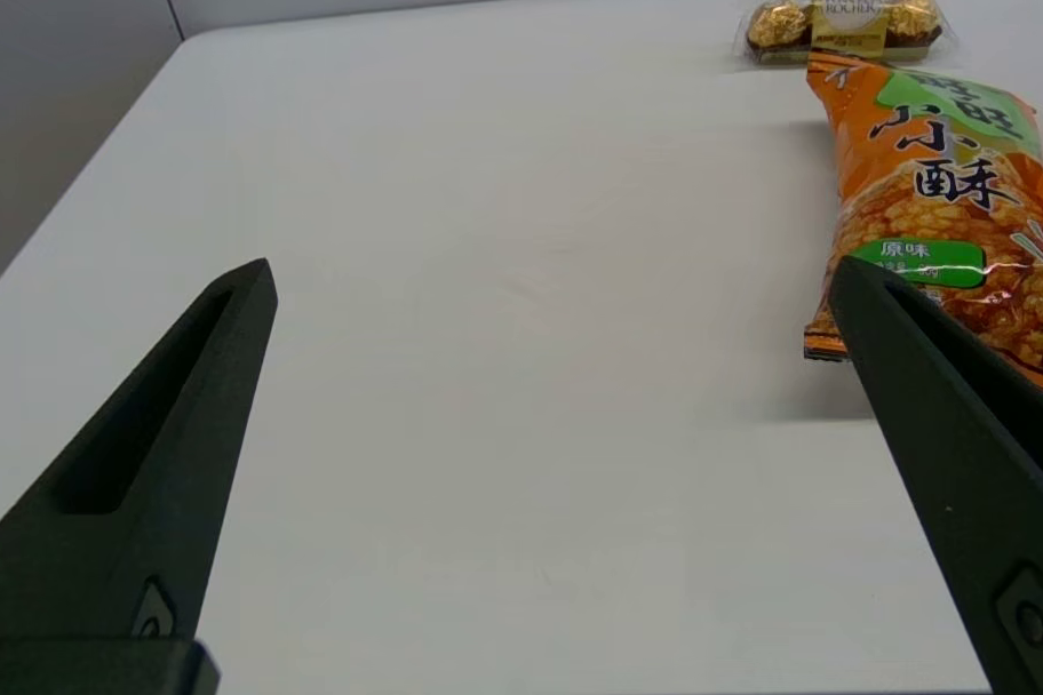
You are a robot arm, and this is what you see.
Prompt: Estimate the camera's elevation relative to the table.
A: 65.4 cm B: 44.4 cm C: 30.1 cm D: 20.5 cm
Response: D: 20.5 cm

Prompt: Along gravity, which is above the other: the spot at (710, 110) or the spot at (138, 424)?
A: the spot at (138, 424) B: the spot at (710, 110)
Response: A: the spot at (138, 424)

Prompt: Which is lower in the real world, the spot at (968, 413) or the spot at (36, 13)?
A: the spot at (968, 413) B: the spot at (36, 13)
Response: B: the spot at (36, 13)

